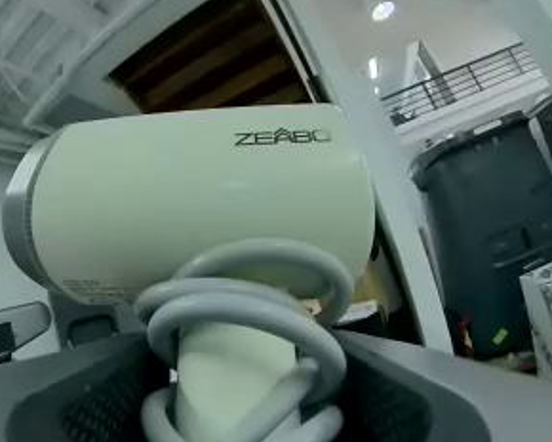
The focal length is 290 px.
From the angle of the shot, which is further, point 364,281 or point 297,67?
point 297,67

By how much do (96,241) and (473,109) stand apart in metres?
5.79

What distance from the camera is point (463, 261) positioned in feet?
3.65

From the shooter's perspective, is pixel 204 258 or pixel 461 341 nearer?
pixel 204 258

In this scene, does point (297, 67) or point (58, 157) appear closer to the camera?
point (58, 157)

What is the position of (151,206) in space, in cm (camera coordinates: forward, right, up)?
(8.0, -3.7, 0.4)

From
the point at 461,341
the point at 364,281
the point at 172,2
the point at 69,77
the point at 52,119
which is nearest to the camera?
the point at 364,281

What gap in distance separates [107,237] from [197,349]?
43mm

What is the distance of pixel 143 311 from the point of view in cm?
7.5

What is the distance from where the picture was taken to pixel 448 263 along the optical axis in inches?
46.75

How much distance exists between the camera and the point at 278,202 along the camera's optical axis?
8.2 cm

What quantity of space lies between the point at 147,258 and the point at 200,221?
0.02 metres

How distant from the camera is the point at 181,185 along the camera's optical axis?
0.08 meters

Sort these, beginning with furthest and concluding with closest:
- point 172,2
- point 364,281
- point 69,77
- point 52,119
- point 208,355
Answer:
1. point 52,119
2. point 69,77
3. point 172,2
4. point 364,281
5. point 208,355

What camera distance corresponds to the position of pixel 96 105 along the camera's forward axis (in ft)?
6.82

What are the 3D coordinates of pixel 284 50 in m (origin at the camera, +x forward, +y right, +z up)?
(1.896, 0.083, 1.243)

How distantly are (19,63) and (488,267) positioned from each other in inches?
119.76

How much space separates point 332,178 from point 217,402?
0.07m

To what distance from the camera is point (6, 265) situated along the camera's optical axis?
5.738 feet

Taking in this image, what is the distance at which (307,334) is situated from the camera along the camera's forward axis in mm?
71

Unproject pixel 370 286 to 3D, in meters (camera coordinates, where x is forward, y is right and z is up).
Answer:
(0.957, 0.319, -0.223)

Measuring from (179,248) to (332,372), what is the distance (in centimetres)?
5.5

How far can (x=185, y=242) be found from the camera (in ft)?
0.27
